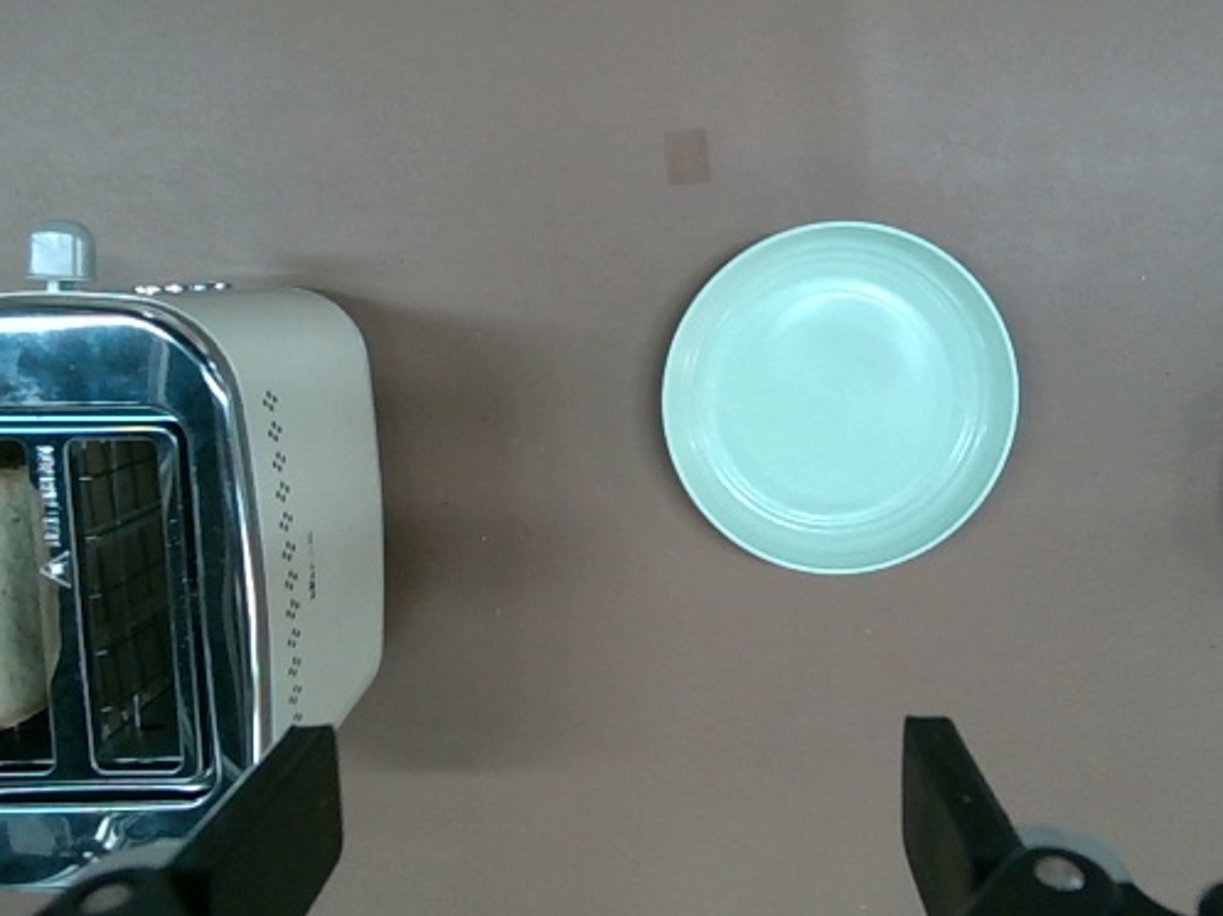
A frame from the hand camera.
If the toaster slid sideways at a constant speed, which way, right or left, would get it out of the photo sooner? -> Left
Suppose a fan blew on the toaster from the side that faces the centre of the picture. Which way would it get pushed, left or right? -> Left
